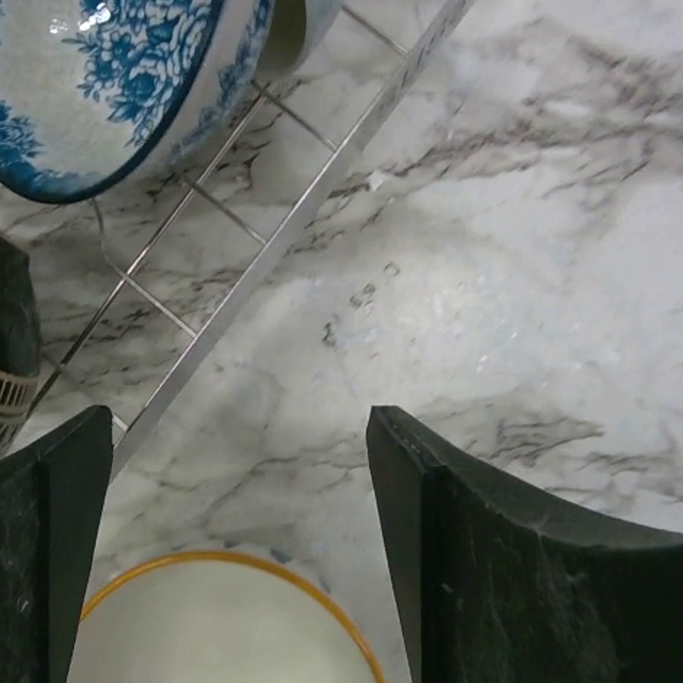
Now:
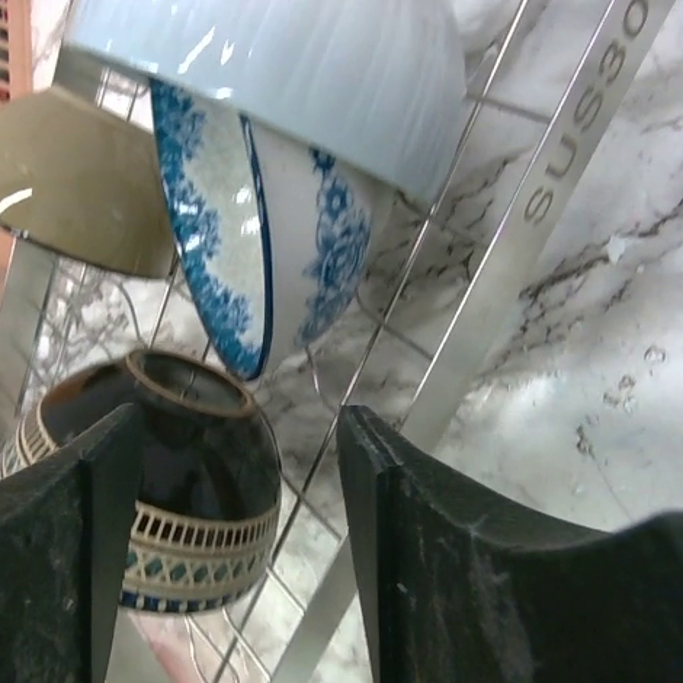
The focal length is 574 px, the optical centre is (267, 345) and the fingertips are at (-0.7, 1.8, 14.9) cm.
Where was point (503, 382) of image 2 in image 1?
[268, 280]
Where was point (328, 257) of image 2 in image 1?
[236, 70]
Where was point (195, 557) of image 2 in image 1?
out of view
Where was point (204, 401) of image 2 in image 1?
out of view
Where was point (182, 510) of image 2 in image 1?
out of view
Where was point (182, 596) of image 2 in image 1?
out of view
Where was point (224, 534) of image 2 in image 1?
[3, 387]
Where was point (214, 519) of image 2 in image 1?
out of view
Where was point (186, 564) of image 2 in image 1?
out of view
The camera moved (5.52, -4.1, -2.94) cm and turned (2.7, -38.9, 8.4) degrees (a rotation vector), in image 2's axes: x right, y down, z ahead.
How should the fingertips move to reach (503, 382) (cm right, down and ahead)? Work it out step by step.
Match in image 1: (268, 280)
Lens distortion: small
With the camera's turn undone = (268, 280) rotated by (-2.7, 38.9, -8.4) degrees = (717, 260)
Disparity in x = 717 − 503 = 214 px
Pixels from centre = 717 − 267 = 450 px
Depth = (focal length × move right − pixels from centre × move ahead) ÷ disparity = (574 × 5.52 − 450 × (-2.94)) ÷ 214 = (3168.48 − (-1323)) ÷ 214 = 4491.48 ÷ 214 = 21.0 cm
Right of the camera = (x − centre x) × depth ÷ focal length = (503 − 267) × 21.0 ÷ 574 = 8.6 cm
Down from the camera = (y − centre y) × depth ÷ focal length = (382 − 345) × 21.0 ÷ 574 = 1.4 cm
From the fingertips = (right, down, depth) − fingertips = (8.6, 1.4, 21.0) − (-0.7, 1.8, 14.9) = (9.3, -0.4, 6.1) cm
Between the fingers? no
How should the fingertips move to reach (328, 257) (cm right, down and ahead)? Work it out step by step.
Match in image 1: (236, 70)
Lens distortion: small
With the camera's turn undone = (236, 70) rotated by (-2.7, 38.9, -8.4) degrees = (623, 30)
Disparity in x = 623 − 328 = 295 px
Pixels from centre = 623 − 267 = 356 px
Depth = (focal length × move right − pixels from centre × move ahead) ÷ disparity = (574 × 5.52 − 356 × (-2.94)) ÷ 295 = (3168.48 − (-1046.64)) ÷ 295 = 4215.12 ÷ 295 = 14.3 cm
Right of the camera = (x − centre x) × depth ÷ focal length = (328 − 267) × 14.3 ÷ 574 = 1.5 cm
Down from the camera = (y − centre y) × depth ÷ focal length = (257 − 345) × 14.3 ÷ 574 = -2.2 cm
From the fingertips = (right, down, depth) − fingertips = (1.5, -2.2, 14.3) − (-0.7, 1.8, 14.9) = (2.2, -4.0, -0.6) cm
Between the fingers? no
